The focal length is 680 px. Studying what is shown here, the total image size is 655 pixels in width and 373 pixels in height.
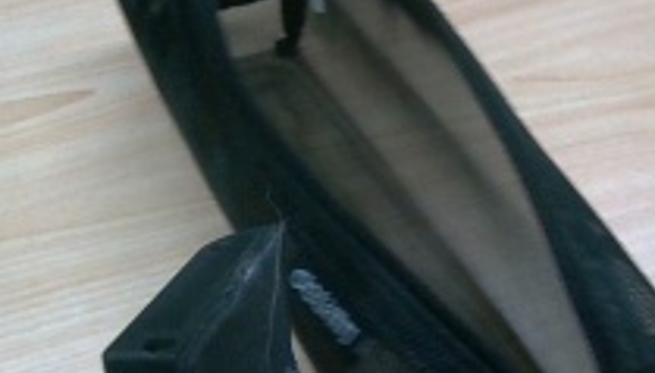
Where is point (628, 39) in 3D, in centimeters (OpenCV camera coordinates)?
(12.7, -6.3, 27.8)

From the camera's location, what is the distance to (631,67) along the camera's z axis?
267 millimetres

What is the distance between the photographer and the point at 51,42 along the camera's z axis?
0.292 meters

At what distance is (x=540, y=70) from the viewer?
0.269m

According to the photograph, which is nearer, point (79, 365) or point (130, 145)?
point (79, 365)

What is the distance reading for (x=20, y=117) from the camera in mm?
267

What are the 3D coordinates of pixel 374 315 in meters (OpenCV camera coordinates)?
(0.010, 0.026, 0.137)

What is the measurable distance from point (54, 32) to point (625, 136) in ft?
0.743

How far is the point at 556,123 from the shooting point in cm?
25.0

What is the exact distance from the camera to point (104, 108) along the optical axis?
26.7cm

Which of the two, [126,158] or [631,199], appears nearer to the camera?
[631,199]

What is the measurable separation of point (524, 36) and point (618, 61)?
4.0cm

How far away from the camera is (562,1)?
296 millimetres

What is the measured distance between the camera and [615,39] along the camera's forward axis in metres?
0.279

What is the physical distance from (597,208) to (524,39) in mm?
90

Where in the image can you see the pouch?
(402,239)

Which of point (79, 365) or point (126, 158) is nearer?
point (79, 365)

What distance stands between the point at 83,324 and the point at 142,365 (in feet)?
0.501
